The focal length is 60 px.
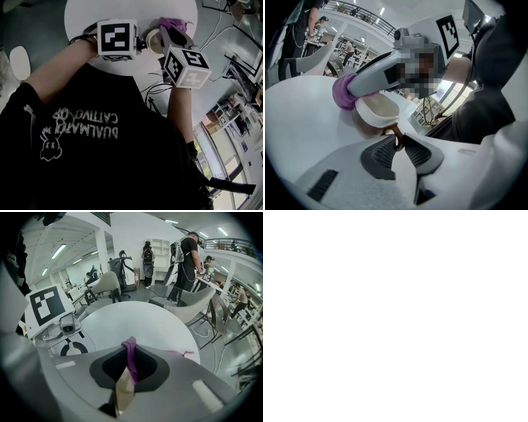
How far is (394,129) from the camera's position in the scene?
0.265 ft
